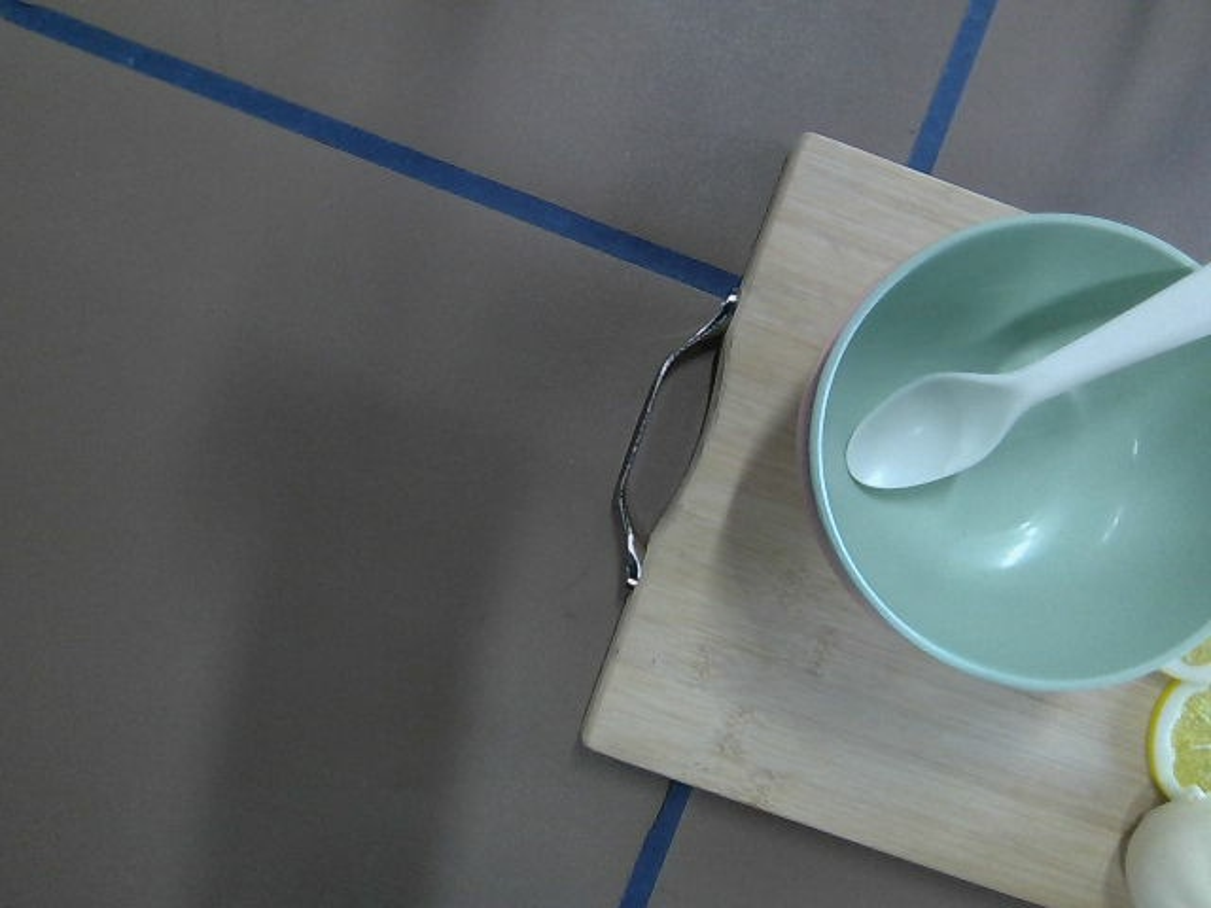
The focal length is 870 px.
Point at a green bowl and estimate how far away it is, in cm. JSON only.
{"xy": [1049, 568], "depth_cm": 29.0}
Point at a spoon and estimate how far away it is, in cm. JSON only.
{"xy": [943, 420], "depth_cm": 28.4}
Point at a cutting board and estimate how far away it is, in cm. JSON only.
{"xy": [754, 685], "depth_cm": 32.0}
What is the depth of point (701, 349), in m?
0.33
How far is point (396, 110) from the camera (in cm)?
32.2
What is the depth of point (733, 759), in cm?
32.1
